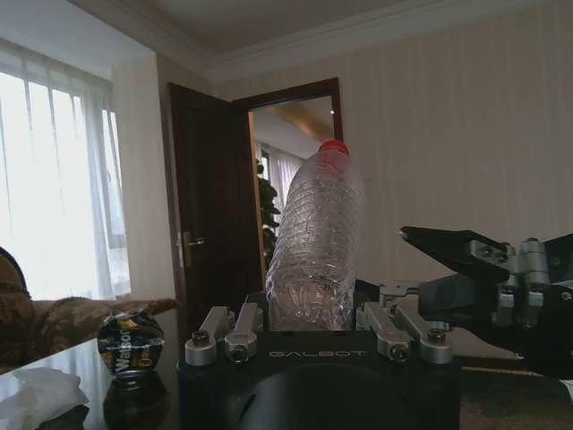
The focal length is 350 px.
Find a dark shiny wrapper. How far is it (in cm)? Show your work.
Location: (130, 338)
Opposite edges: (98, 344), (162, 344)
Size in pixels = 162 - 98 = 64 px
Actual size ≈ 9.8 cm
Distance from the camera = focal length × actual size / size in pixels = 350 × 9.8 / 64 = 53.6 cm
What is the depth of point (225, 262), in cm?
265.3
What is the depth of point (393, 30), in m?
2.485
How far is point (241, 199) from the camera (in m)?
2.844
